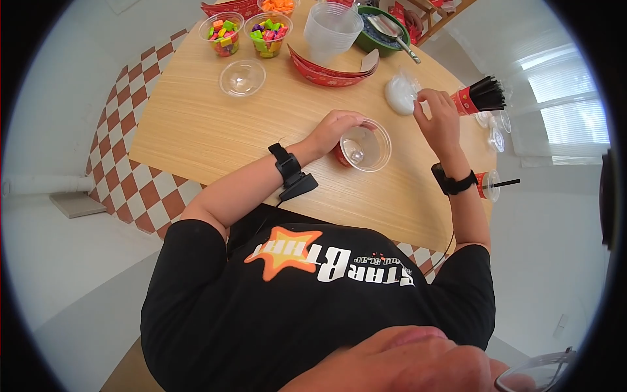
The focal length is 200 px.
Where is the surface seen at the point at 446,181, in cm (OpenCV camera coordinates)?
(27.0, -3.5, 32.8)

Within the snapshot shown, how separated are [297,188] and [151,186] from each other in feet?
3.77

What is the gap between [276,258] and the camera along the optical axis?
229 millimetres

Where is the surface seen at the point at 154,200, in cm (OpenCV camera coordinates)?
(-96.0, 0.2, 97.6)

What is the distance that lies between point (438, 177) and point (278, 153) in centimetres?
32.9

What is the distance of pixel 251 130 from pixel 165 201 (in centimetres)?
98.7

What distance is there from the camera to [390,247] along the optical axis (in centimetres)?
29.1

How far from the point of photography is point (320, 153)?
0.33m

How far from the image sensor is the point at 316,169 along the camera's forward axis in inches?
15.76

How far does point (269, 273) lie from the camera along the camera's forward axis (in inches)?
8.35

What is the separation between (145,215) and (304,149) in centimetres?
125.8

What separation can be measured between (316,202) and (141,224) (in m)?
1.29

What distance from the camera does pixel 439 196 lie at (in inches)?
18.45

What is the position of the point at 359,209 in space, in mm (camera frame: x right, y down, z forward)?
(110, 21, 427)

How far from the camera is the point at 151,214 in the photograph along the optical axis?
0.98m

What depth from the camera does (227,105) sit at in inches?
14.00

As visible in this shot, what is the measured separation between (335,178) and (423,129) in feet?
0.67

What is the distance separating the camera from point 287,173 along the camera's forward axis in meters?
0.35
